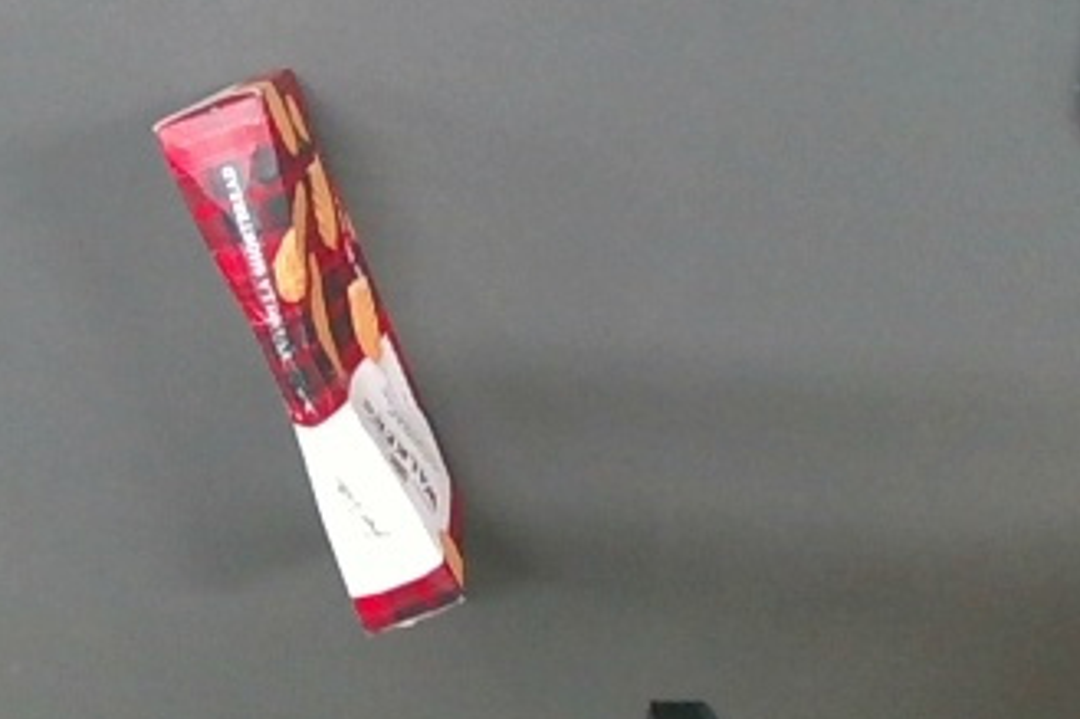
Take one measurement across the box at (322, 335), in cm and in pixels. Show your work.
Actual size ≈ 21.3 cm
Opposite edges: (219, 92), (438, 609)
Size in the image = √((438 - 219)² + (609 - 92)²) = 561 px
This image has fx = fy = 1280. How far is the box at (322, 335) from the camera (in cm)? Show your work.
Depth = focal length · actual size / size in the image = 1280 · 21.3 / 561 = 48.6 cm
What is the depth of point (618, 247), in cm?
55.8
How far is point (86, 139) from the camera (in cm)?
55.5
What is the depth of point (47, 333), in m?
0.577
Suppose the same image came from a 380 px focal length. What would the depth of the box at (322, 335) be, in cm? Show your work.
Depth = focal length · actual size / size in the image = 380 · 21.3 / 561 = 14.4 cm
